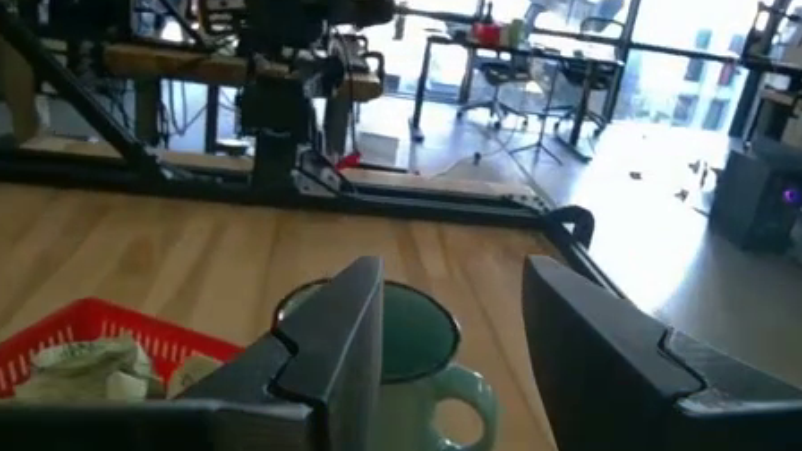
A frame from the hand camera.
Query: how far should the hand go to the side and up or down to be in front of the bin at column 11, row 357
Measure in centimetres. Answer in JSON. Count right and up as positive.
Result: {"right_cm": -24.3, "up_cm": -15.5}
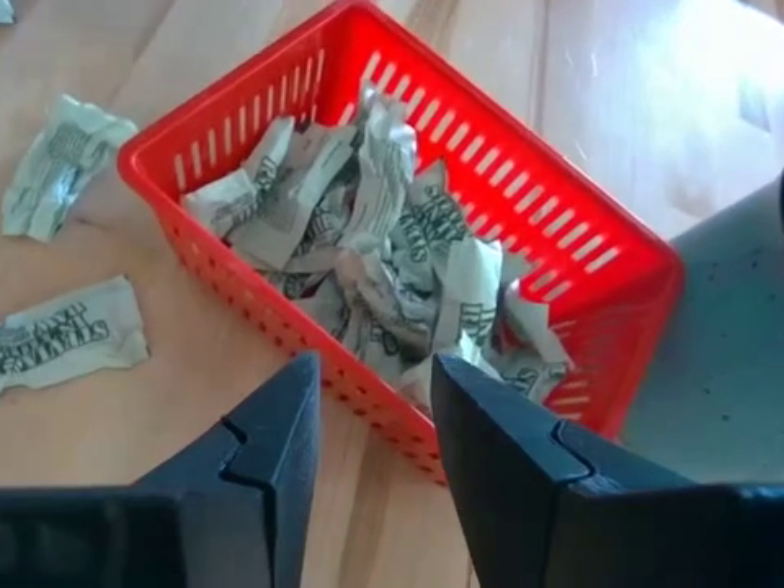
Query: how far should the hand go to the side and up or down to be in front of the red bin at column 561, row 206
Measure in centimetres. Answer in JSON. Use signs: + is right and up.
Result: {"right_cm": 6.8, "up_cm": 1.8}
